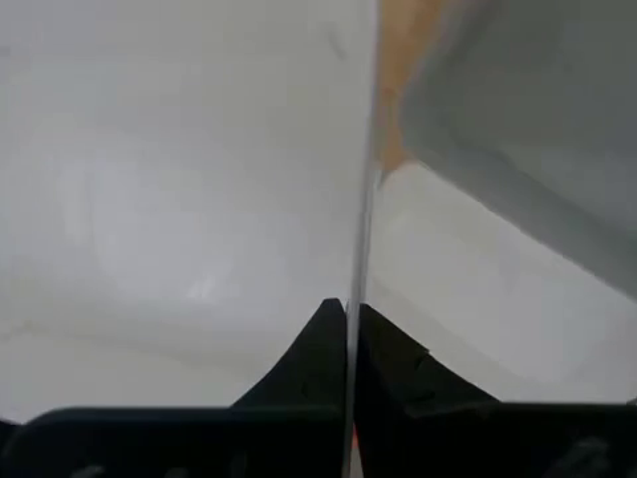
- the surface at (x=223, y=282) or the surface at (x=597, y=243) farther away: The surface at (x=597, y=243).
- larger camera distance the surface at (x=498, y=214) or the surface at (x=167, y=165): The surface at (x=498, y=214).
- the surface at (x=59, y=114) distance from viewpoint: 22.0 cm.
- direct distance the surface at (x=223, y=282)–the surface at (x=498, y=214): 22.8 cm.
